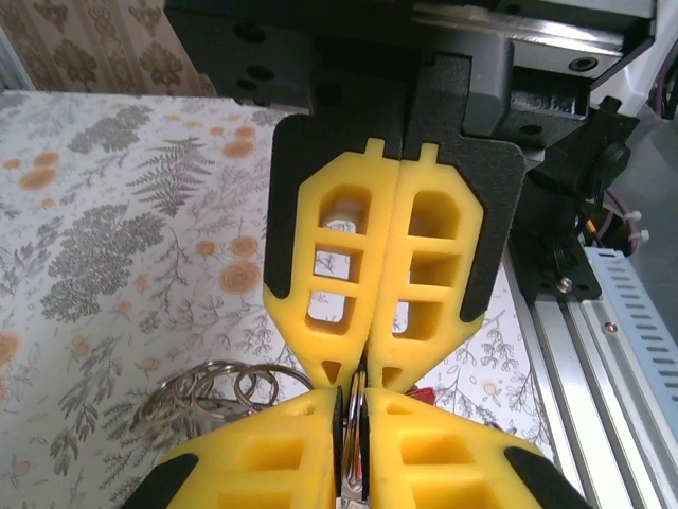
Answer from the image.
Q1. If you measured straight from the surface at (291, 69) to the surface at (83, 58) with a ruler, what would you get (metres)?
A1. 0.741m.

Q2. the depth at the surface at (91, 322) (metres)?
A2. 0.355m.

Q3. Work out which of the surface at (83, 58) and the surface at (461, 314) is closer to the camera.
A3. The surface at (461, 314).

Q4. Distance from camera: which is greater, the surface at (291, 69) or the surface at (126, 197)?
A4. The surface at (126, 197).

Q5. So how far away from us is the surface at (434, 221) in this picture (metres)?
A5. 0.097m.

